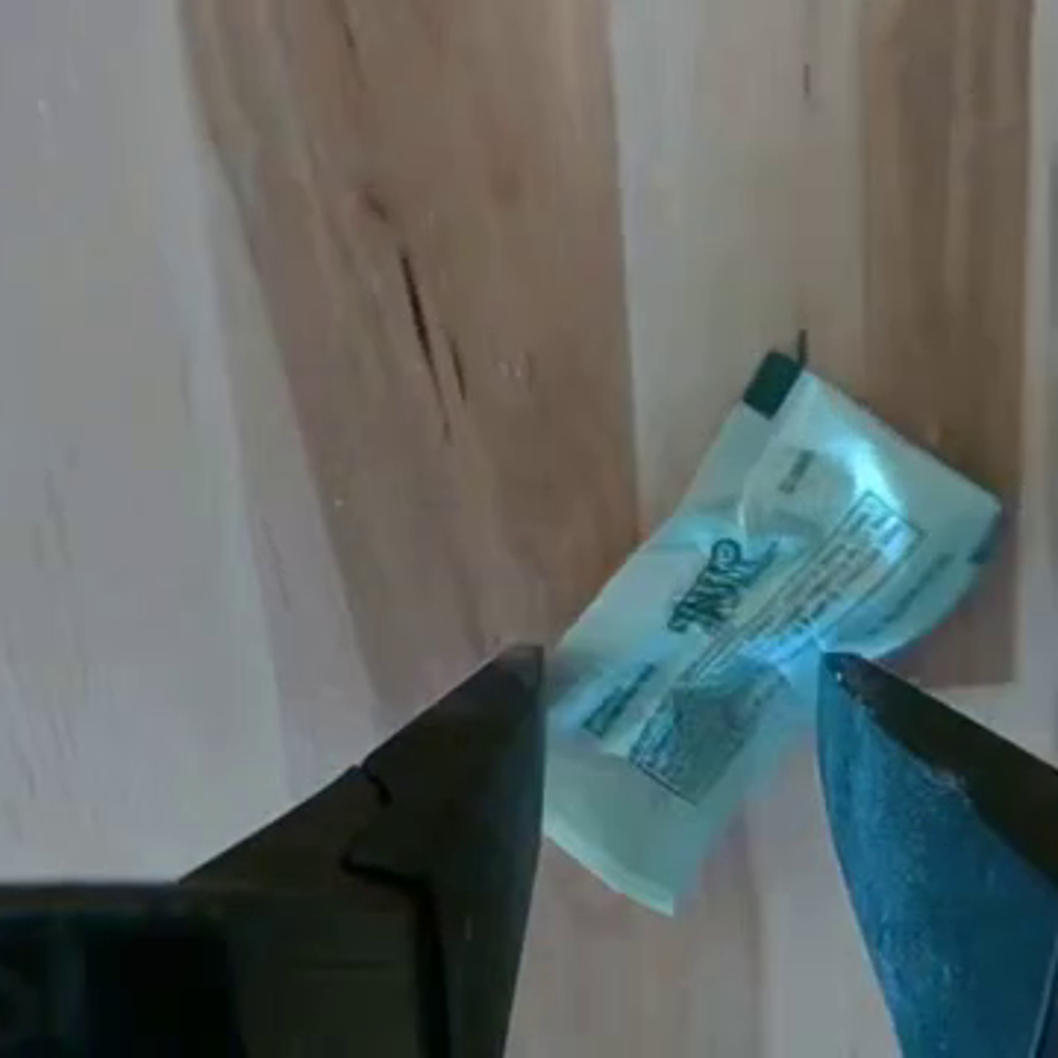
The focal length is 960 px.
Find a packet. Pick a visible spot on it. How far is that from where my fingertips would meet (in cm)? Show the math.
Where the fingertips would meet: pixel (698, 705), depth ≈ 11.0 cm
Packet: pixel (815, 556), depth ≈ 10.6 cm
Ahead = object depth − fingertip depth = 10.6 − 11.0 = -0.4 cm
Right of the fingertips ≈ 1.3 cm
Down from the fingertips ≈ -1.7 cm
Straight-line distance = √(ahead² + right² + down²) = √((-0.4)² + 1.3² + (-1.7)²) = 2.2 cm
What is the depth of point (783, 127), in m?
0.101
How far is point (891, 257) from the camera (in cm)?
10.4
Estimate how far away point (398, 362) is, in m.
0.105
